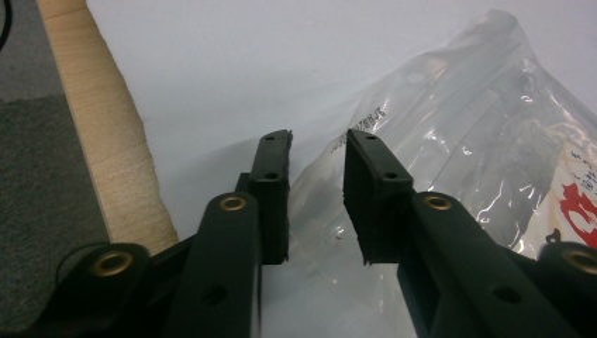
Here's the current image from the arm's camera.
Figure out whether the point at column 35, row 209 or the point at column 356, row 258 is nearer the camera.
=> the point at column 356, row 258
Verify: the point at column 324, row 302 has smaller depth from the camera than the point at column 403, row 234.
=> no
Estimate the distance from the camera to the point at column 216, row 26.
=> 12.6 centimeters
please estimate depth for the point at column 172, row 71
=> 11.2 centimeters
